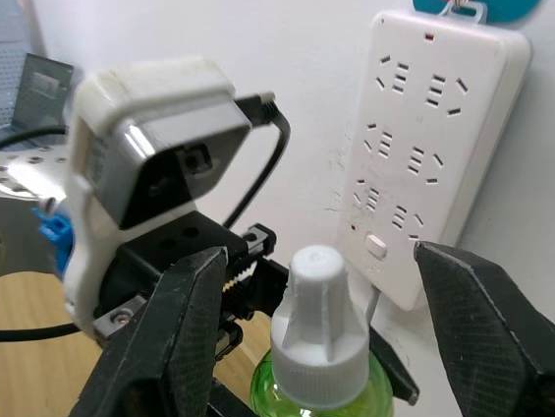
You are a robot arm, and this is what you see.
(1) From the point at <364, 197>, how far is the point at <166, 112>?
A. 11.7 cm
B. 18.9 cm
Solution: B
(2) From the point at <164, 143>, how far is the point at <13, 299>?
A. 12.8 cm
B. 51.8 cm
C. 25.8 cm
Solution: B
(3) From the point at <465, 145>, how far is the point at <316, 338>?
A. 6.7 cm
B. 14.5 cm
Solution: B
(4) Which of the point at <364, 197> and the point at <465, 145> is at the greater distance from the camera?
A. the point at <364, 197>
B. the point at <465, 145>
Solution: A
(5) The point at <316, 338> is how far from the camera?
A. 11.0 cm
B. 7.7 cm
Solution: A
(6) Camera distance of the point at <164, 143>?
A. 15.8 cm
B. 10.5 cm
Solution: B
